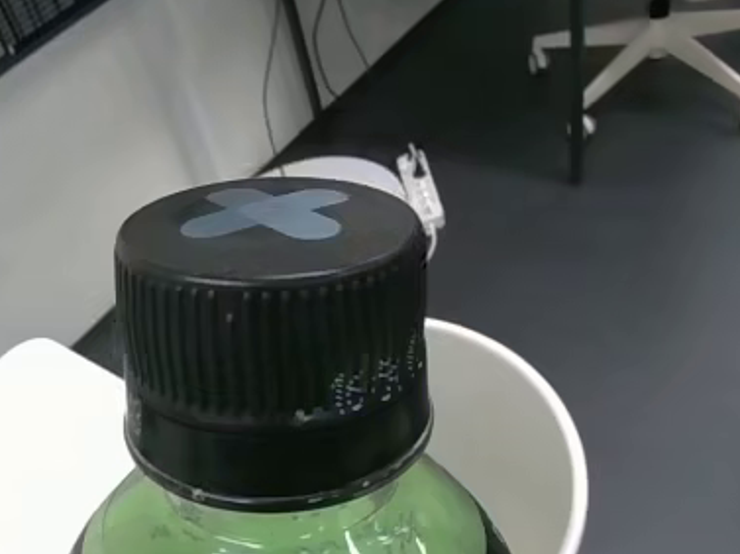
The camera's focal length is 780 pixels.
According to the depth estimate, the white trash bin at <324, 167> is 86.7 inches from the camera.
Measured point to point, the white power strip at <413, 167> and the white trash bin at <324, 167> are 10.2 inches apart.
